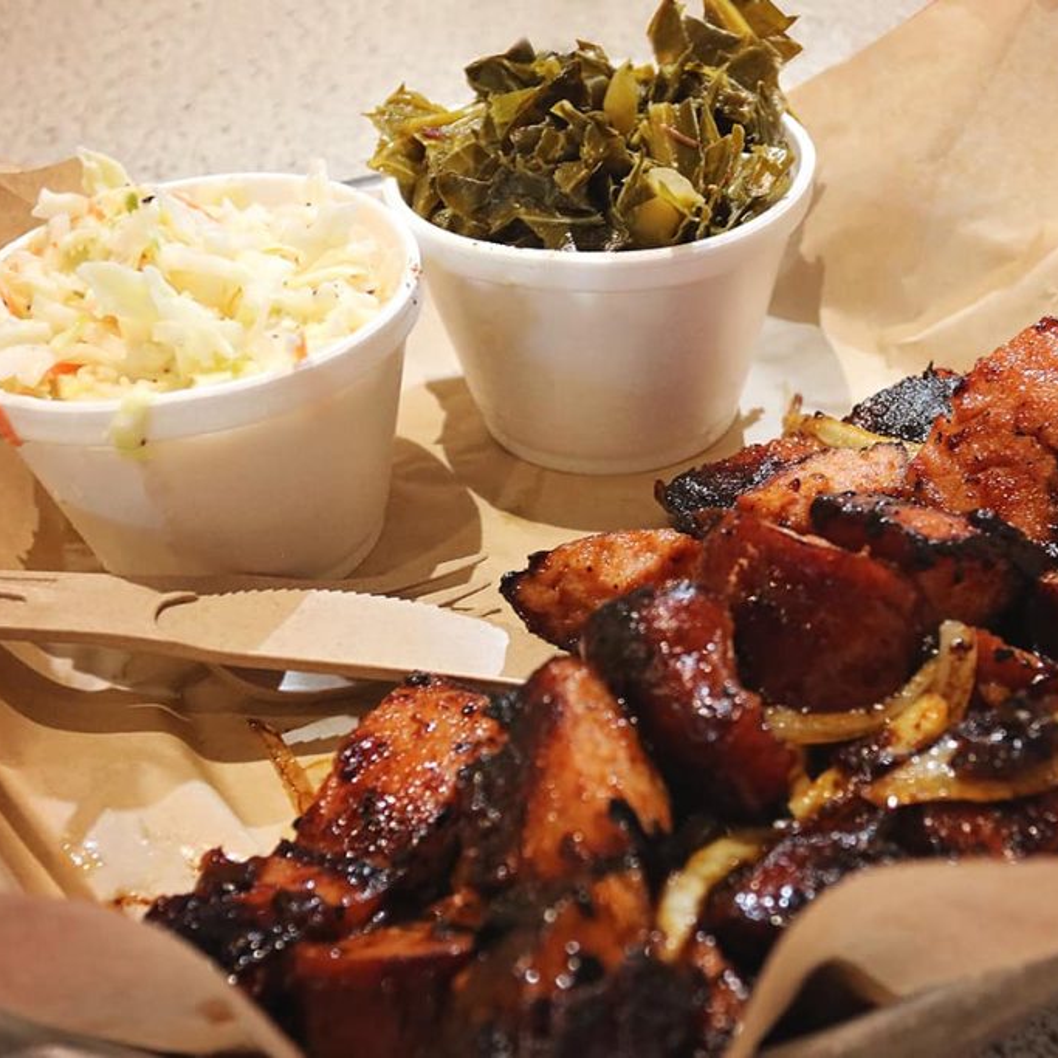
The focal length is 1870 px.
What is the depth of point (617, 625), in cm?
29.3
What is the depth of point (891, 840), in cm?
27.9
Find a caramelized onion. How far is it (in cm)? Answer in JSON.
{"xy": [1026, 781], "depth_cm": 28.0}
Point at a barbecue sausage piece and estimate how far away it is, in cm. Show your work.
Pixel: (347, 835)
Endpoints: (214, 959), (487, 708)
Size in pixels = √((487 − 214)² + (959 − 708)²) = 371 px
Actual size ≈ 5.8 cm
Distance from the camera = focal length × actual size / size in pixels = 1870 × 5.8 / 371 = 29.2 cm
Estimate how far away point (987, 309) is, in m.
0.422
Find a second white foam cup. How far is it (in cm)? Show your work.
Pixel: (611, 335)
Endpoints: (462, 360), (766, 307)
Size in pixels = √((766 − 462)² + (360 − 307)²) = 309 px
Actual size ≈ 6.6 cm
Distance from the camera = focal length × actual size / size in pixels = 1870 × 6.6 / 309 = 39.9 cm
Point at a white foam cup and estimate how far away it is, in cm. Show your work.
Pixel: (237, 443)
Endpoints: (76, 529), (415, 319)
Size in pixels = √((415 − 76)² + (529 − 319)²) = 399 px
Actual size ≈ 7.9 cm
Distance from the camera = focal length × actual size / size in pixels = 1870 × 7.9 / 399 = 37.0 cm
